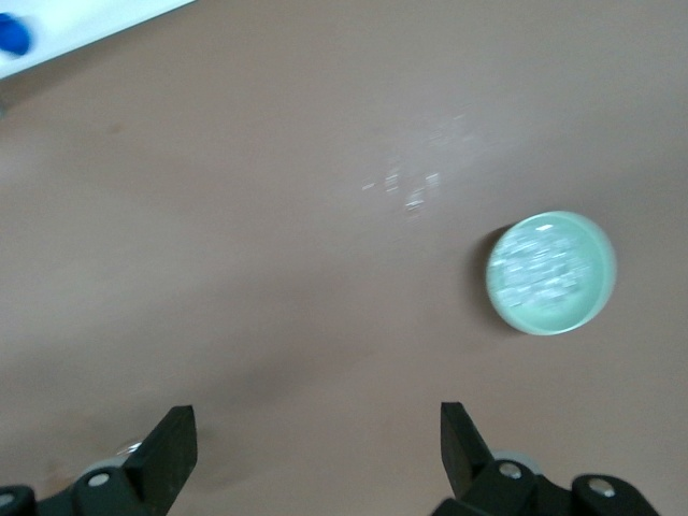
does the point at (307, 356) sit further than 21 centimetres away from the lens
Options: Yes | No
Yes
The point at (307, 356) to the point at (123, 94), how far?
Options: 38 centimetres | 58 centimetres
38 centimetres
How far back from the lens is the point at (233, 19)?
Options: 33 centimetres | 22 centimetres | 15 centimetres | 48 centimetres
48 centimetres
